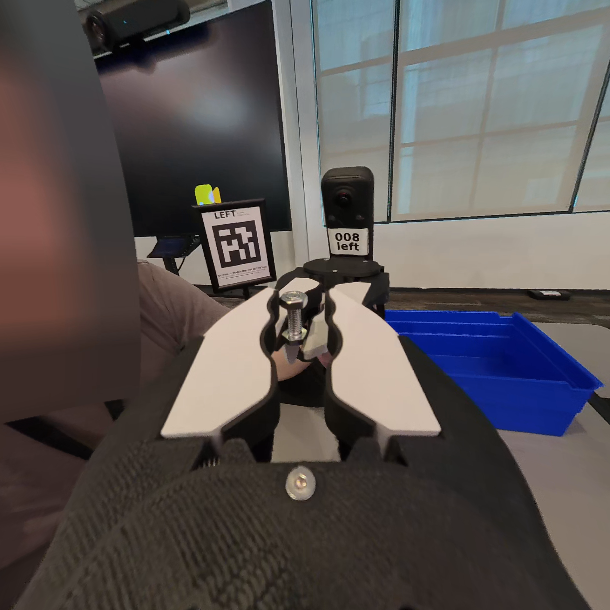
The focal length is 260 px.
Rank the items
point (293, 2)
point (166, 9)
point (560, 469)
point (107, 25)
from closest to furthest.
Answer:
point (560, 469) → point (166, 9) → point (107, 25) → point (293, 2)

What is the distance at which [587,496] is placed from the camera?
0.293m

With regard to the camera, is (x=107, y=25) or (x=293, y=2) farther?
(x=293, y=2)

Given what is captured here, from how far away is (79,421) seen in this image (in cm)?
29.9

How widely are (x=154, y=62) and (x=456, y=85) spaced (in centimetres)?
235.1

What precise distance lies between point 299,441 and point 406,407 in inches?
14.69

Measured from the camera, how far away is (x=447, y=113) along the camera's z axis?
2287 millimetres

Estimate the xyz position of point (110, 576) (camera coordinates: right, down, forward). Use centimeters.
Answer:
(-3.0, 4.2, 3.9)

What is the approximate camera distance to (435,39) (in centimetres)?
213.2

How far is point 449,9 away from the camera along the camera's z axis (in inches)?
80.53

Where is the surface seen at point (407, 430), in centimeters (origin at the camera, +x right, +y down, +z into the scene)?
(2.6, 3.1, 6.4)

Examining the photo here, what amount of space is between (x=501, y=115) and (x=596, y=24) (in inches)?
27.56

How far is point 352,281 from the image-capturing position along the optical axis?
0.220 m

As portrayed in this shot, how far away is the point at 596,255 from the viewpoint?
7.630ft

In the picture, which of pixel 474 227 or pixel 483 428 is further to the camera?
pixel 474 227

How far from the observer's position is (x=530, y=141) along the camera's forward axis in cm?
220.9

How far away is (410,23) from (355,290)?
3154 mm
